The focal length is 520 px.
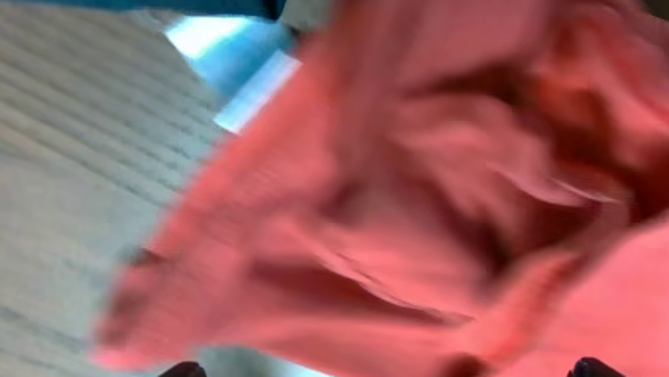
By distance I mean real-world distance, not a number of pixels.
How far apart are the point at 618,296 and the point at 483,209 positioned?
6.6cm

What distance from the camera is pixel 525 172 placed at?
0.571ft

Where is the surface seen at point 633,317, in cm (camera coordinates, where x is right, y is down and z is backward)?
(11.8, 5.1, -19.1)

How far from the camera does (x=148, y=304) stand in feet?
0.662

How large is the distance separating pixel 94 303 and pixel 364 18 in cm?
15.0

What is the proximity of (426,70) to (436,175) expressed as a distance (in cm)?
3.6

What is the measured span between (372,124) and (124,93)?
8.3 cm

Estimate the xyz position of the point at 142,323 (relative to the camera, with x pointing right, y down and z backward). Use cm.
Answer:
(-7.3, 5.2, -20.5)

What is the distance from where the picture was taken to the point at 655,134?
0.544 feet

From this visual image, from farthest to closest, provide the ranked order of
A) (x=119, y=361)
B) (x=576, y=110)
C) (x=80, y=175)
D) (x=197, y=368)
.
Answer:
(x=119, y=361) > (x=80, y=175) > (x=576, y=110) > (x=197, y=368)

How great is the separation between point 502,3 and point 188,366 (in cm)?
13.4

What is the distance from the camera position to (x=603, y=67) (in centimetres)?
16.0

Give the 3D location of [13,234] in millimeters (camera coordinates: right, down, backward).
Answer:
(-118, 17, -203)

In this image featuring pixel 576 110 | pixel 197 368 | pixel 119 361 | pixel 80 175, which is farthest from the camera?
pixel 119 361

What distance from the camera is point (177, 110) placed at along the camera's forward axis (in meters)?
0.181

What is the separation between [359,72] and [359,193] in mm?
41

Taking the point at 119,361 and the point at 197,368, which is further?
the point at 119,361

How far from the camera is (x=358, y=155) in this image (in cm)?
17.7

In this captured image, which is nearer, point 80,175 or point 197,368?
point 197,368

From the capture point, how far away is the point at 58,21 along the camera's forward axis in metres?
0.175

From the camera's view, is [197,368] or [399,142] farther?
[399,142]

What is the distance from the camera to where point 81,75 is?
0.590 ft

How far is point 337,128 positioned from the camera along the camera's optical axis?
17.4cm
